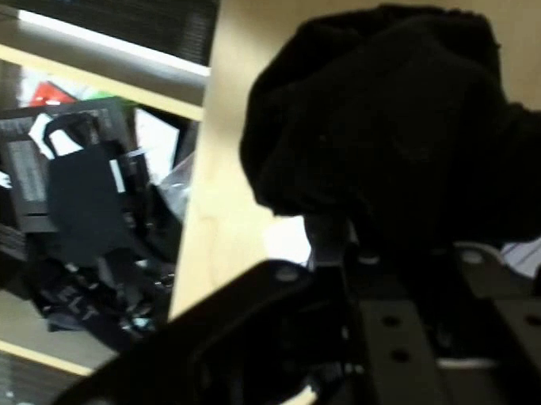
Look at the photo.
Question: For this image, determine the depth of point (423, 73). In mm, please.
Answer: 135mm.

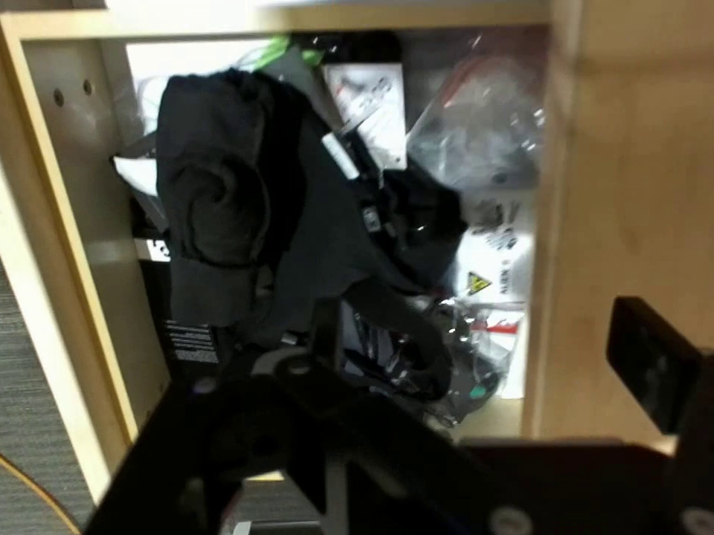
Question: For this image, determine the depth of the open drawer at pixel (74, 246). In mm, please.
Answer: 344mm.

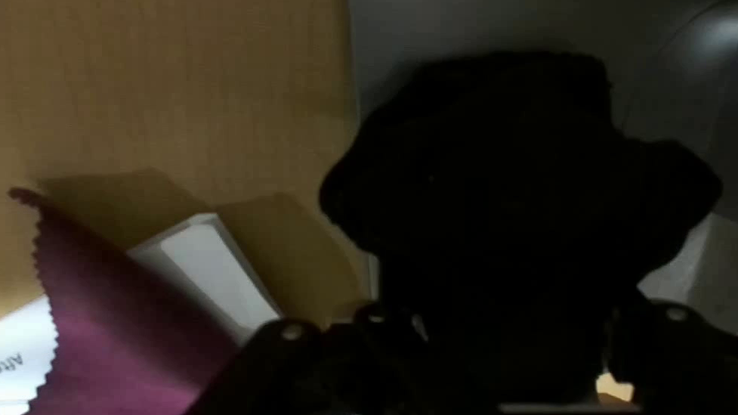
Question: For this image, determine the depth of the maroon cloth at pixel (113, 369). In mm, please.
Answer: 166mm.

